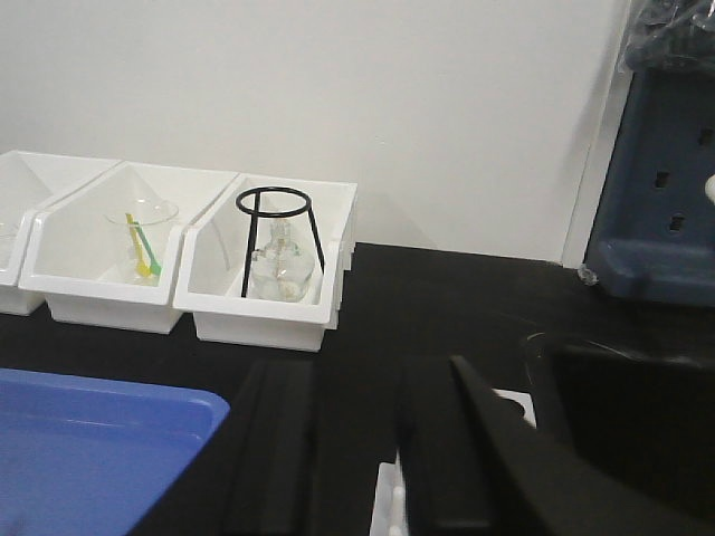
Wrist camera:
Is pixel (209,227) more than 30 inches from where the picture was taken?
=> No.
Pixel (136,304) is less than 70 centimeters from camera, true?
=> Yes.
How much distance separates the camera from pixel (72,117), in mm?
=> 779
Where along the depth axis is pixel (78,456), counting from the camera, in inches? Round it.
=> 17
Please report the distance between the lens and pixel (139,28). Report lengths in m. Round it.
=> 0.71
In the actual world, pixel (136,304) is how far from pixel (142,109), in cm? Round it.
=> 32
